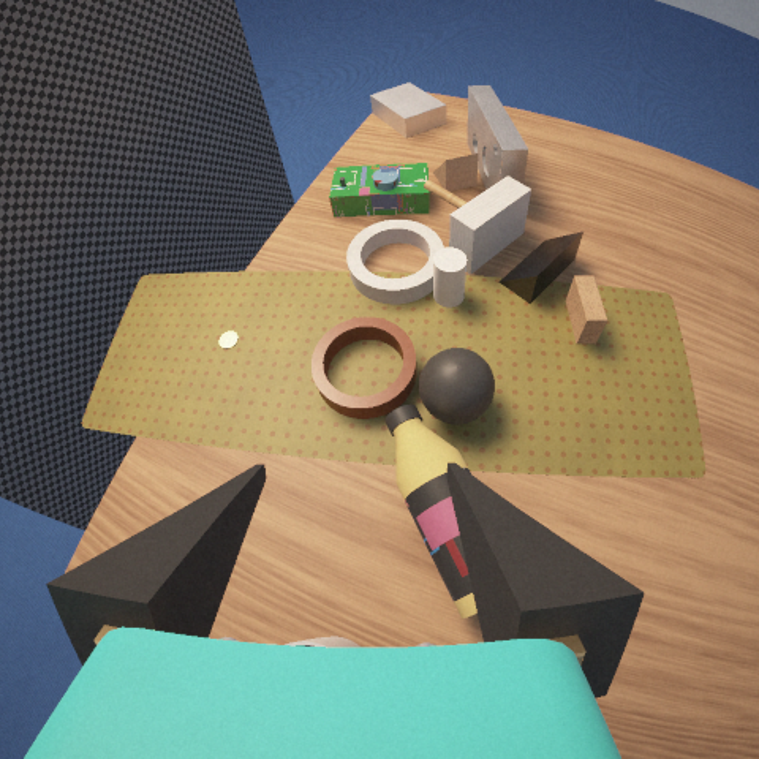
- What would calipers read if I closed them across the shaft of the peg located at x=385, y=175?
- 31 mm
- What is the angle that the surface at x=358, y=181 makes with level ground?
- 0 deg
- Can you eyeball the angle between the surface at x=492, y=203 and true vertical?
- 89 deg
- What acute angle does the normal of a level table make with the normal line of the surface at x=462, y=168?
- 90 deg
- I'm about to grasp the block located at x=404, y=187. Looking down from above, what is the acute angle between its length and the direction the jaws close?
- 4 deg
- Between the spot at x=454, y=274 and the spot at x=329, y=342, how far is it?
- 137 mm
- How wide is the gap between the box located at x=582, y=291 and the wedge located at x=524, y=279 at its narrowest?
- 26 mm
